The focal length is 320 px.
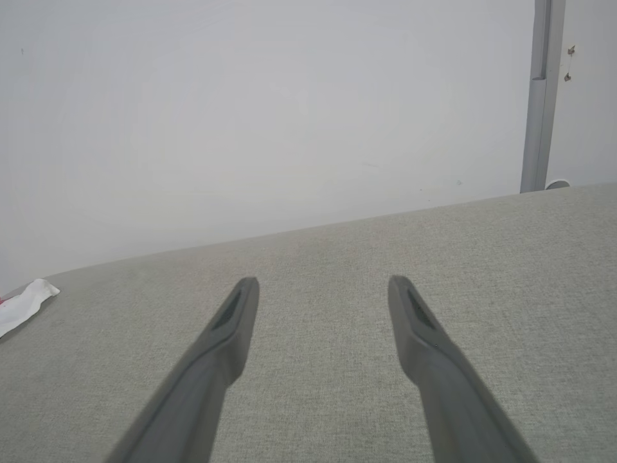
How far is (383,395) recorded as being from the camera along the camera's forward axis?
0.20m

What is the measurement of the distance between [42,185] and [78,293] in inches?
12.63

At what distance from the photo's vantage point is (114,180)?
60.1 cm

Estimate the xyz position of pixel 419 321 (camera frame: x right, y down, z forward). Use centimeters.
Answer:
(3.0, 2.4, 8.4)

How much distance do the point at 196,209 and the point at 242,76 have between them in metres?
0.26

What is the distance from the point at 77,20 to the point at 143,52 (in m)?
0.11

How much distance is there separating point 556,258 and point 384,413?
20.2 cm

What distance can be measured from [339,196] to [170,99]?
12.73 inches

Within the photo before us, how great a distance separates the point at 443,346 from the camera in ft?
0.25

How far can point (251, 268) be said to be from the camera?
1.214 ft

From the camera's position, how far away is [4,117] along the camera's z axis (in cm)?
55.6

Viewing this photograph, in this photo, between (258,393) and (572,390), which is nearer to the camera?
(572,390)

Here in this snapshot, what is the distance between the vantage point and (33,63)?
50.5cm

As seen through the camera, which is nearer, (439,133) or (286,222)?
(439,133)

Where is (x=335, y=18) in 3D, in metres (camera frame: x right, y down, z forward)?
(0.038, -0.302, 0.442)

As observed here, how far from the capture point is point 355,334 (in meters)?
0.25

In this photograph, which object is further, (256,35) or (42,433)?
(256,35)

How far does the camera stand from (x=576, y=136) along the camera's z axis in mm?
524

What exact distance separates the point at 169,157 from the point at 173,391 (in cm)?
57.2

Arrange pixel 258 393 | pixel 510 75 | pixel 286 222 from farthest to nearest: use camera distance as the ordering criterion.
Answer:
1. pixel 286 222
2. pixel 510 75
3. pixel 258 393

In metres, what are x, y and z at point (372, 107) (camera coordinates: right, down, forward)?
(0.101, -0.196, 0.496)

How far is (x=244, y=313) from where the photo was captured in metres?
0.09

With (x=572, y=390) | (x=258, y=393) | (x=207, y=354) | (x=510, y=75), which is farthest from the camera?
(x=510, y=75)
